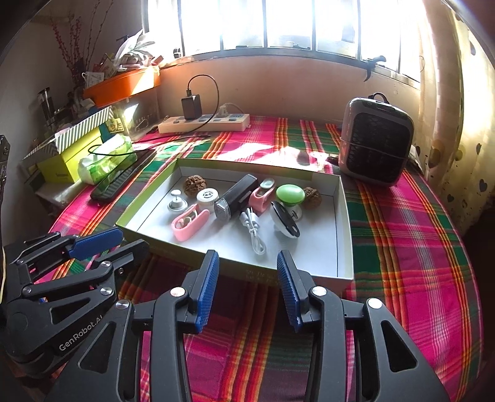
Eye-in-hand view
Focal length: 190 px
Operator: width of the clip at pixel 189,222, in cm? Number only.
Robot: 3
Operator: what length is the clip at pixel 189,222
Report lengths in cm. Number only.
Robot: 5
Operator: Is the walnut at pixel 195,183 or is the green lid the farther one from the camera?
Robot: walnut
